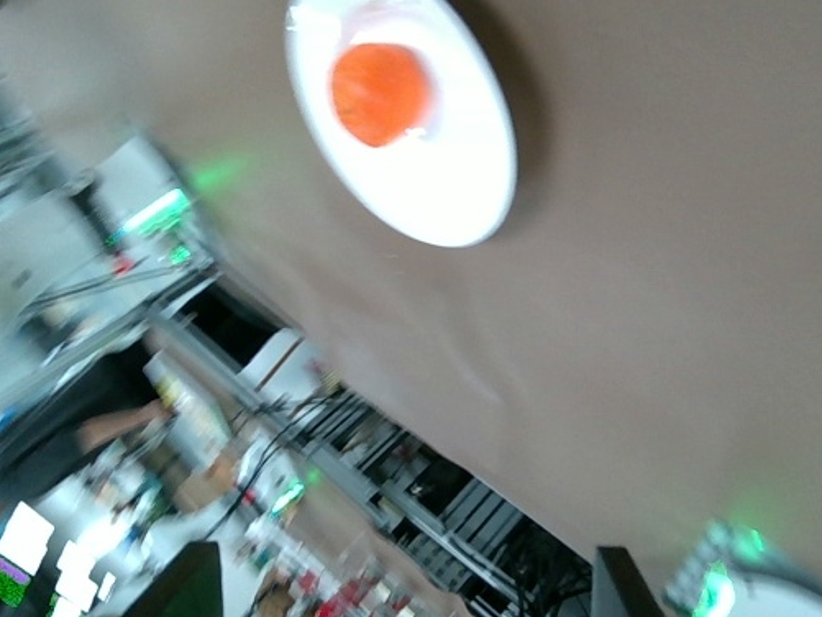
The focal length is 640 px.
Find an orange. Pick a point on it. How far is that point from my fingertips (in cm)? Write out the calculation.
Where the fingertips would meet: pixel (413, 560), depth ≈ 16.4 cm
Orange: pixel (381, 92), depth ≈ 44.3 cm
Ahead = object depth - fingertip depth = 44.3 - 16.4 = 27.9 cm
Right of the fingertips ≈ -4.1 cm
Down from the fingertips ≈ -22.5 cm
Distance = √(ahead² + right² + down²) = √(27.9² + (-4.1)² + (-22.5)²) = 36.1 cm
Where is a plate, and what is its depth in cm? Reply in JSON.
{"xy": [455, 182], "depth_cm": 49.4}
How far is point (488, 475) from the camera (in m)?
0.83
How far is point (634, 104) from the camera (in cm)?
36.3
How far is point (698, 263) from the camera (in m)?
0.40
